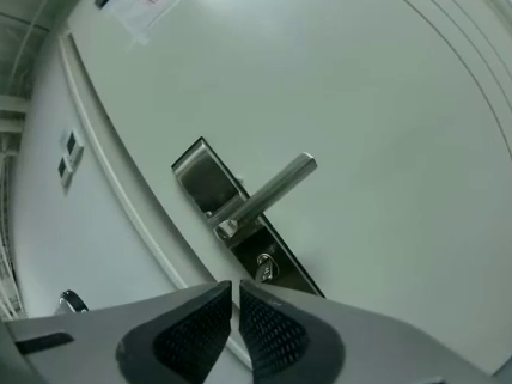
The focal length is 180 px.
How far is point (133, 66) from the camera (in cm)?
28.6
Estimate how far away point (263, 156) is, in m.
0.24
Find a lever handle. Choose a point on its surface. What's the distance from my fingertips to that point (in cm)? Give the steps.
Where the fingertips would meet: at (227, 277), depth ≈ 10.7 cm
Lever handle: at (302, 166), depth ≈ 16.7 cm
Ahead = object depth - fingertip depth = 16.7 - 10.7 = 6.0 cm
Right of the fingertips ≈ 6.7 cm
Down from the fingertips ≈ -7.8 cm
Distance = √(ahead² + right² + down²) = √(6.0² + 6.7² + (-7.8)²) = 11.9 cm
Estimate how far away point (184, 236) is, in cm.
28.5
